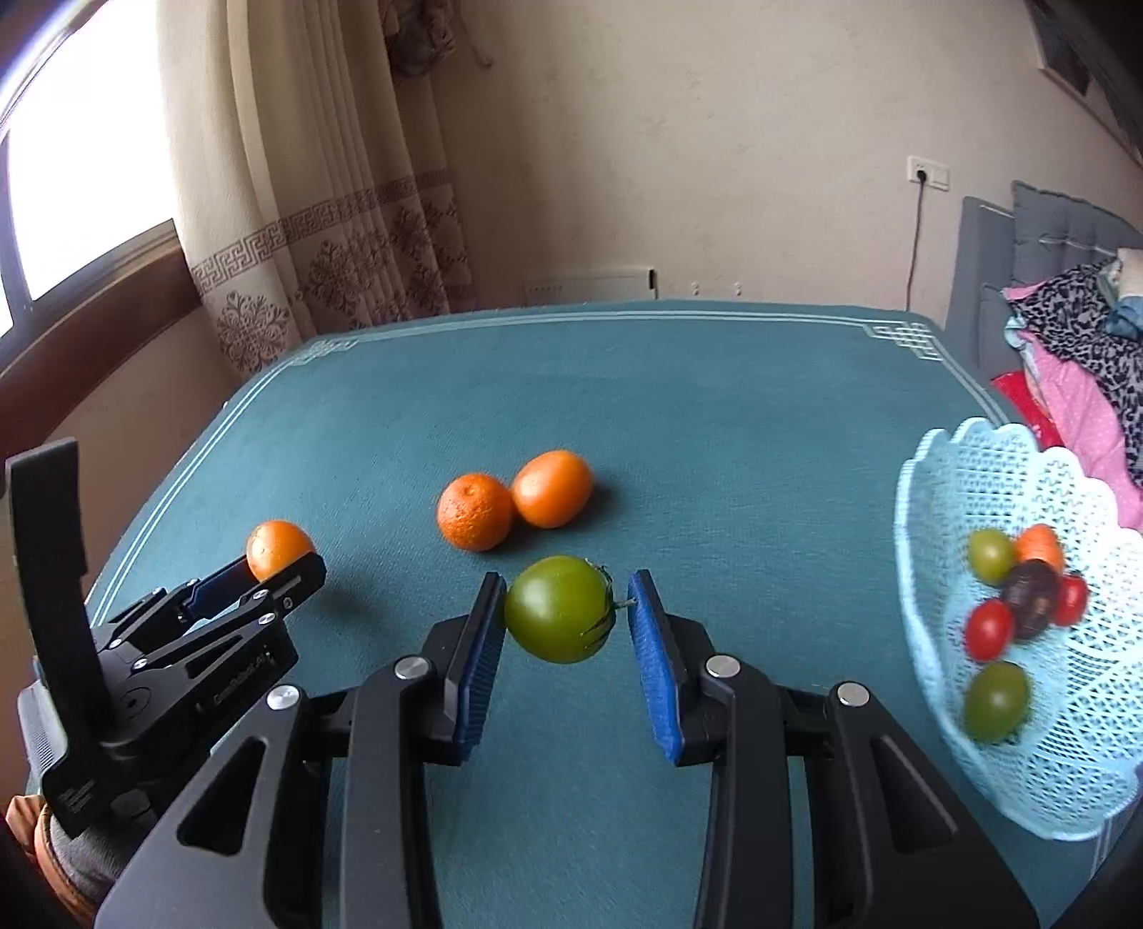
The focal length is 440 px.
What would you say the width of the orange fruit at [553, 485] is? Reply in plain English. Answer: For the orange fruit at [553, 485], the width is 4.1 centimeters.
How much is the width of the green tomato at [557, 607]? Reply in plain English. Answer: For the green tomato at [557, 607], the width is 2.8 centimeters.
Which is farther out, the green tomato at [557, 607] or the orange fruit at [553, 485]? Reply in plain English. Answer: Of the two, the green tomato at [557, 607] and the orange fruit at [553, 485], the farther is the orange fruit.
